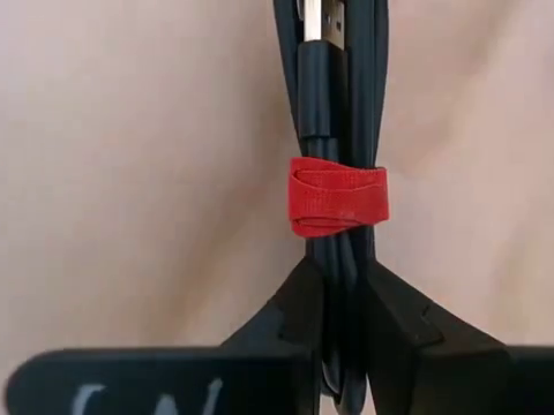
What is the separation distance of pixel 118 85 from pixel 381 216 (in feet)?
0.27

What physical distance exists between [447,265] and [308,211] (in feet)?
0.25

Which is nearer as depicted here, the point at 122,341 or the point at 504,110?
the point at 122,341

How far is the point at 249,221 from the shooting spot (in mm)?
118

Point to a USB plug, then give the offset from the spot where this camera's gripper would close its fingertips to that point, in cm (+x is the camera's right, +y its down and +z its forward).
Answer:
(326, 24), offset (-0.7, -6.4, -2.0)

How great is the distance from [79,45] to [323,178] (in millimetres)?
80

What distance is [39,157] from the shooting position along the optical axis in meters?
0.11

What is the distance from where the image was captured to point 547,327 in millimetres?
144

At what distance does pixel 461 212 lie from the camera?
0.443 ft

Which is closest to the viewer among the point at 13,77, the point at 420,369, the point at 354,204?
the point at 420,369

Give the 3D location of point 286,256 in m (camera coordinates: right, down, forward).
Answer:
(0.003, 0.016, 0.121)

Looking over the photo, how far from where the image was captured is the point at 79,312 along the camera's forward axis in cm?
10.8

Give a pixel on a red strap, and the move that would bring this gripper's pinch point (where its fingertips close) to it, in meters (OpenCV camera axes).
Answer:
(337,196), offset (-0.005, -0.023, -0.025)

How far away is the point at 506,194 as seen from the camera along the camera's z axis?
0.459ft

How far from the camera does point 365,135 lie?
0.09m

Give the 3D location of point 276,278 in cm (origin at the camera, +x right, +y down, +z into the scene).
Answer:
(0.0, 2.3, 12.0)

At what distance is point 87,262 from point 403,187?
0.10 m

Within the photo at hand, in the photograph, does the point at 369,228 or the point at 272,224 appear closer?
the point at 369,228

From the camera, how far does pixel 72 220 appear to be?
4.24 inches
